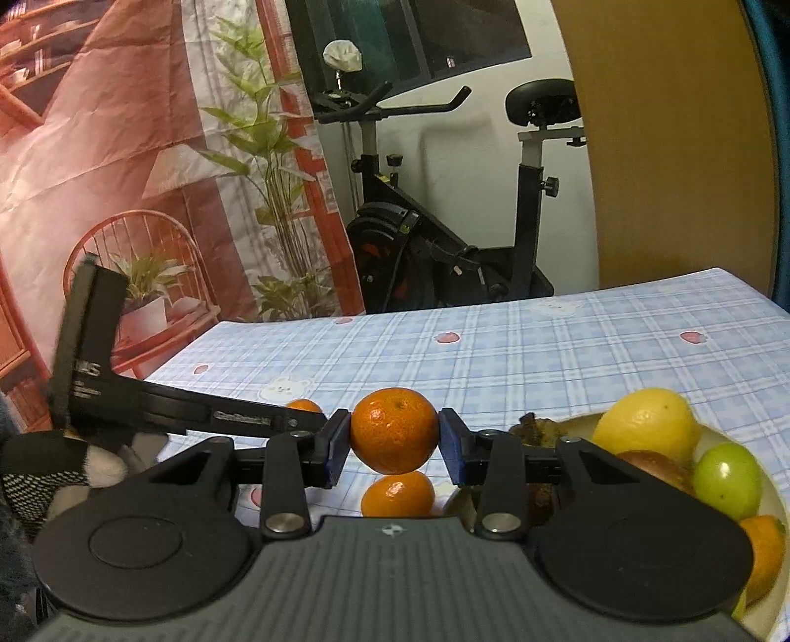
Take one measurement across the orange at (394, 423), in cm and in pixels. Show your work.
Physical size: about 3.1 cm
Edges: (394, 387), (394, 474)
Apparent size = 474 - 387 = 87 px
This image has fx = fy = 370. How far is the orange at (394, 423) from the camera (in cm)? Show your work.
Depth = focal length * physical size / apparent size = 370 * 3.1 / 87 = 13.2 cm
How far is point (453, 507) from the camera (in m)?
0.176
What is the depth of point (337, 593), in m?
0.041
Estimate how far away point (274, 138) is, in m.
0.984
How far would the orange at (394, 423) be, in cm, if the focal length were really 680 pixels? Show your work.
Depth = focal length * physical size / apparent size = 680 * 3.1 / 87 = 24.2 cm
